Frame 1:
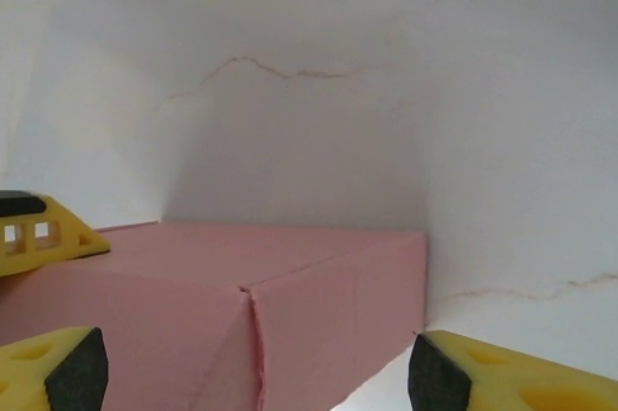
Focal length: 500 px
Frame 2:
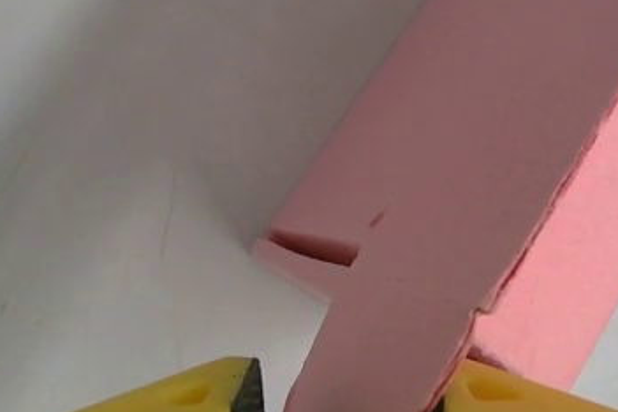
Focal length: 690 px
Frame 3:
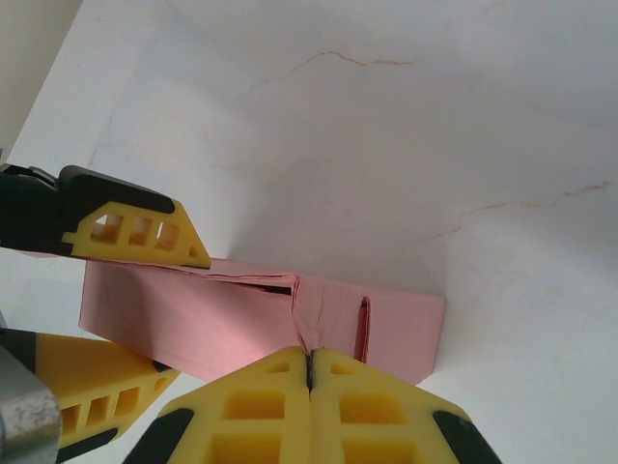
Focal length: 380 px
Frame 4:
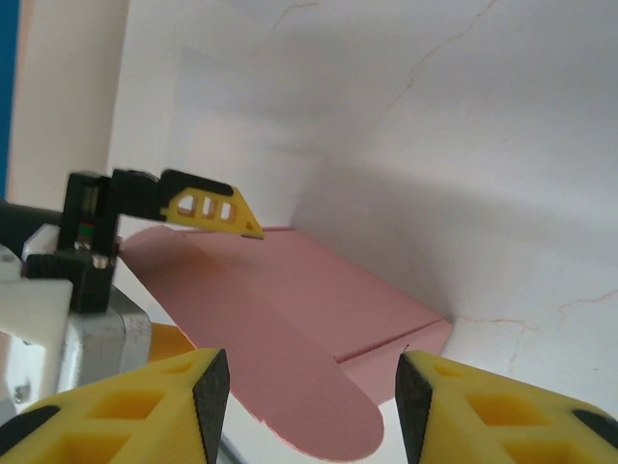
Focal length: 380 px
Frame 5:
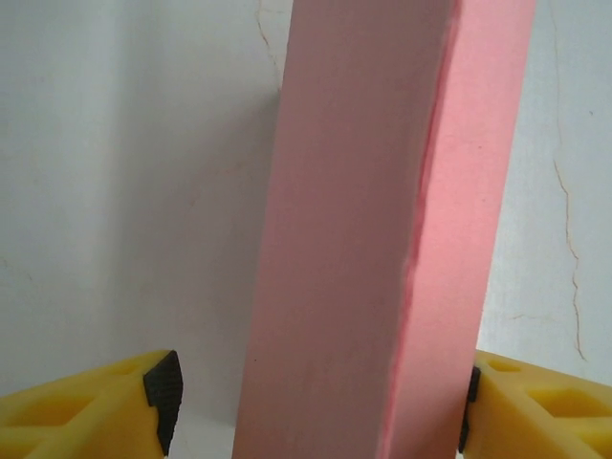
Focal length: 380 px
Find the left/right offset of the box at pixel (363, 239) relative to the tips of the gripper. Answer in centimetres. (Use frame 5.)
1.0 cm to the right
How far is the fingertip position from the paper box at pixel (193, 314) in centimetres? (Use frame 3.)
6.1 cm
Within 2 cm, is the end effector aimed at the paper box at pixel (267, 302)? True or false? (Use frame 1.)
True
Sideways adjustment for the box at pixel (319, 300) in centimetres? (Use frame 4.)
0.4 cm to the right
